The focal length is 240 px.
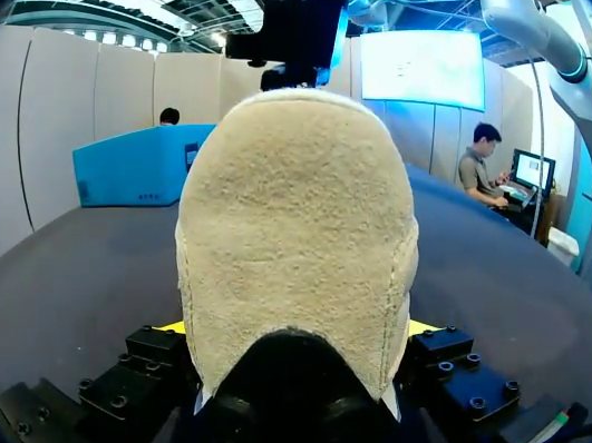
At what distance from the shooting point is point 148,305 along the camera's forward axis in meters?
0.149

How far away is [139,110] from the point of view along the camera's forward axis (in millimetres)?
1824

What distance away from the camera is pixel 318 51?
0.163 meters

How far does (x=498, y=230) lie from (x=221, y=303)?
1.355 feet

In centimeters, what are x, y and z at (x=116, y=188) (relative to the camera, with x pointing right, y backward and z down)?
(-35.8, -36.8, -6.8)

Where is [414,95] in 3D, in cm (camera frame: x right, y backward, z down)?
(91.4, -148.3, -99.7)

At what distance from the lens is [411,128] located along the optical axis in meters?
1.862

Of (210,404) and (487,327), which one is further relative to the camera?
(487,327)

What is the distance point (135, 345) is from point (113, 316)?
11.7 cm

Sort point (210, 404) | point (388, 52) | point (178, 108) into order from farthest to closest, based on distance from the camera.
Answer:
1. point (178, 108)
2. point (388, 52)
3. point (210, 404)

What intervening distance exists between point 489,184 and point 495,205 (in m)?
0.268

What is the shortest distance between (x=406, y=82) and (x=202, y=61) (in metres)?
2.203

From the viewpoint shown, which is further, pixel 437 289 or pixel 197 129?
pixel 197 129

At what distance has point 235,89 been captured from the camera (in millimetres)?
2354

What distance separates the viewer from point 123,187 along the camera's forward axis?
36.6 cm

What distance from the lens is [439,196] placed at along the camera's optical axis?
0.449 metres

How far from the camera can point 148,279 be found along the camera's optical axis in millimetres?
179

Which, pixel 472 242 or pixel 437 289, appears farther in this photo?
pixel 472 242

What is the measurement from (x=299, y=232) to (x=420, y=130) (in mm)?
2279

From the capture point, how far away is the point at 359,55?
71.66 inches

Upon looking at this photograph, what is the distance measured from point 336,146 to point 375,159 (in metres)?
0.010

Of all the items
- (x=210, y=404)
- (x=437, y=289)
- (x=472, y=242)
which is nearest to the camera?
(x=210, y=404)

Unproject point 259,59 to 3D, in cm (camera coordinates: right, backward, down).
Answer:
(-3.3, -16.9, -14.1)
